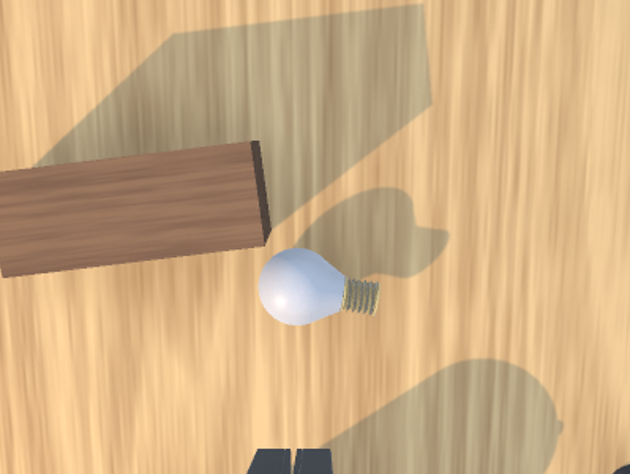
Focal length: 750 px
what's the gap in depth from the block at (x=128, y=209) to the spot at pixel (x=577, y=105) around 50 mm
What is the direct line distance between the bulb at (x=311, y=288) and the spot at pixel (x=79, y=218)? around 103 mm
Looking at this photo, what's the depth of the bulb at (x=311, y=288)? around 338 mm
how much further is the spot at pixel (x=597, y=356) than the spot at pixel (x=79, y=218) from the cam around 66 mm
